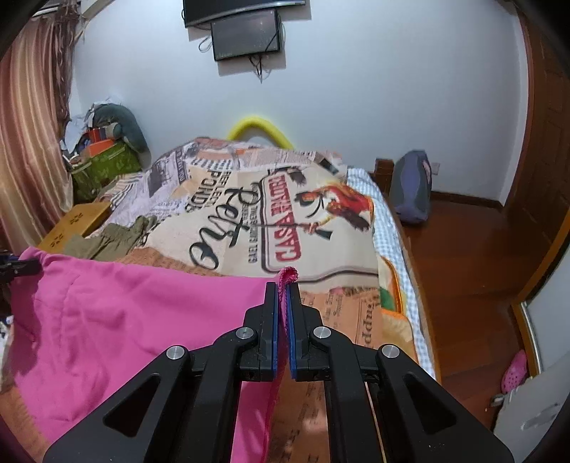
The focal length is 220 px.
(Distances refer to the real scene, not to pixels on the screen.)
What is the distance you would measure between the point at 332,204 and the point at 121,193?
94.3 cm

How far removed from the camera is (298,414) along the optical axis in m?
0.154

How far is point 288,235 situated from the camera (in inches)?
13.84

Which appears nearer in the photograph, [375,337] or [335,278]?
[375,337]

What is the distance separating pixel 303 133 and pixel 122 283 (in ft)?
4.397

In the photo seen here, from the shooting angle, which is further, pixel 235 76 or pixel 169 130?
pixel 169 130

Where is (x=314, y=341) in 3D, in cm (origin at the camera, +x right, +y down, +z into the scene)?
(1.3, 3.7, 7.1)

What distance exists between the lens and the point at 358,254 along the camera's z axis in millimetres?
301

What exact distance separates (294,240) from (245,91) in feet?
4.016

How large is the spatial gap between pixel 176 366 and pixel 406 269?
0.469 m

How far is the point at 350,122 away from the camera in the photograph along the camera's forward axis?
46.04 inches

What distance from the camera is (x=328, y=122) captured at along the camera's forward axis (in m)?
1.199

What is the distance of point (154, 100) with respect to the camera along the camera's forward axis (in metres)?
1.190

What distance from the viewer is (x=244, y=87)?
1.117m

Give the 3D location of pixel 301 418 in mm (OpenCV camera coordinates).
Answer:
(22, 169, 150)

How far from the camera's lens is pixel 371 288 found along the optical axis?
264 mm

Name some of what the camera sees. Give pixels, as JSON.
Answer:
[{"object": "pink pants", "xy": [135, 321]}]

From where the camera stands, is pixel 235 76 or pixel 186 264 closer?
pixel 186 264
